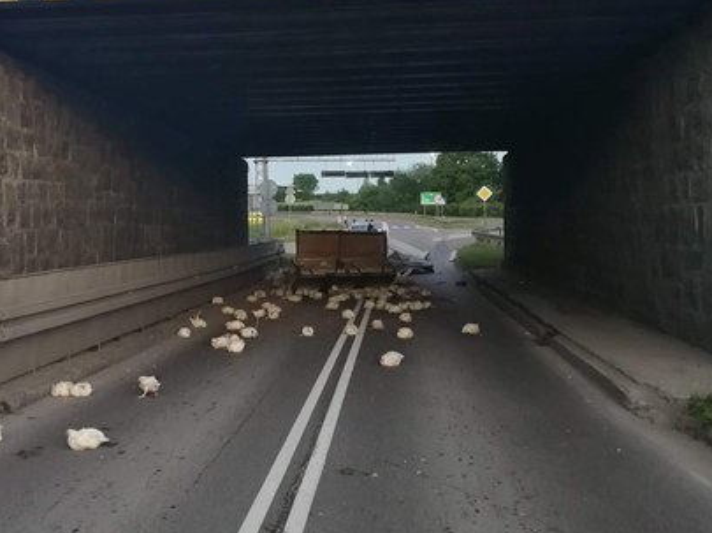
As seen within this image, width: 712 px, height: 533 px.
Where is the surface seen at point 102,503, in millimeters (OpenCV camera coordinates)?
(-1583, 1482, 4934)

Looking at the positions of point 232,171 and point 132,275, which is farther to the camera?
point 232,171

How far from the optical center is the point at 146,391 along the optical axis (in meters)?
7.90

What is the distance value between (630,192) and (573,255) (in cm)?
439

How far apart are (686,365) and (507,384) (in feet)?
6.31

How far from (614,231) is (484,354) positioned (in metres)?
4.12

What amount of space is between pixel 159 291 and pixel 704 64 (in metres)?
8.77

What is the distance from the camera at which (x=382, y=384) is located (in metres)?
8.84

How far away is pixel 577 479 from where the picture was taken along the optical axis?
18.8 feet

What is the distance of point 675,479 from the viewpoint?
18.9 feet

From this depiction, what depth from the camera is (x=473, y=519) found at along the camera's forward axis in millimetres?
4886

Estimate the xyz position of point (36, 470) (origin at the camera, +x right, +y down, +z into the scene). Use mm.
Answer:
(-2263, 1443, 5537)

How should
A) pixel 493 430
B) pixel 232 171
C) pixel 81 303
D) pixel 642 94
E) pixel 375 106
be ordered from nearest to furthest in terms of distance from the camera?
pixel 493 430 < pixel 81 303 < pixel 642 94 < pixel 375 106 < pixel 232 171

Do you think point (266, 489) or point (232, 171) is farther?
point (232, 171)

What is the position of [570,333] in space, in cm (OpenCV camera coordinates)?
(300, 93, 1153)

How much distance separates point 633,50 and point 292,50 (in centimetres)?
512

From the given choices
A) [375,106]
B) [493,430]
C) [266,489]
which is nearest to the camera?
[266,489]

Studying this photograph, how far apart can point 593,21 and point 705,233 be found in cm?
315

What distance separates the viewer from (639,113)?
1217 centimetres

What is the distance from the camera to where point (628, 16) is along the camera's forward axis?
10368 millimetres

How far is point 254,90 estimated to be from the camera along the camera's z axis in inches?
606

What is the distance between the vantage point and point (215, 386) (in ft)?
28.1

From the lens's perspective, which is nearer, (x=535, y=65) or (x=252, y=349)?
(x=252, y=349)
